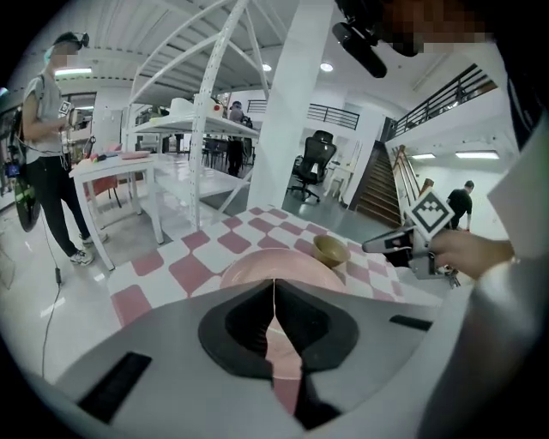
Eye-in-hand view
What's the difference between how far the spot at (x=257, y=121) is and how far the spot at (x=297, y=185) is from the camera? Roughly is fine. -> Approx. 2.2 m.
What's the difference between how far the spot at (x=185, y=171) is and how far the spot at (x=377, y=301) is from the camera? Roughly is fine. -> Approx. 1.0 m.
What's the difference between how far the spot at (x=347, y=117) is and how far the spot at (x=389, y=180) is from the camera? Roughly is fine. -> Approx. 1.5 m.
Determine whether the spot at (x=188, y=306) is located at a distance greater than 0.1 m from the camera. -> Nope.
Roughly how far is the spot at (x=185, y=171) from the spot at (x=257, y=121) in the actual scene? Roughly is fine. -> Approx. 5.6 m.
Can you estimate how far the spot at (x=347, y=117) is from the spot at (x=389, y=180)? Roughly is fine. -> Approx. 3.7 m.
